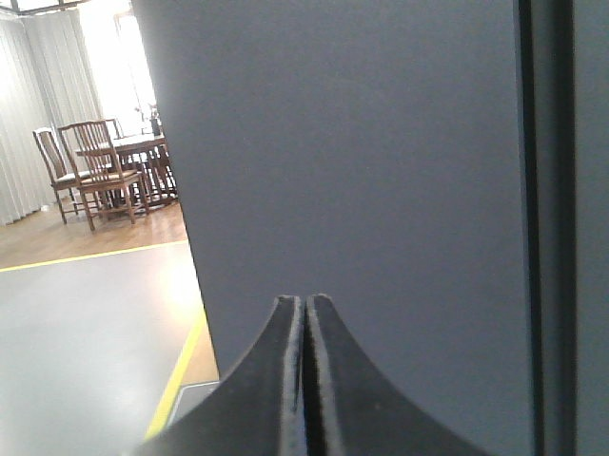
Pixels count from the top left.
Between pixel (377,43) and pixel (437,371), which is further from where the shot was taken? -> pixel (437,371)
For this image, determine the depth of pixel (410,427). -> 64 mm
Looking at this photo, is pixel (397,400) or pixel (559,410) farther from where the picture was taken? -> pixel (559,410)
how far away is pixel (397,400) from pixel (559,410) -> 641 mm
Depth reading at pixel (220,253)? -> 518 mm
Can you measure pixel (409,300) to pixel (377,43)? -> 290 mm
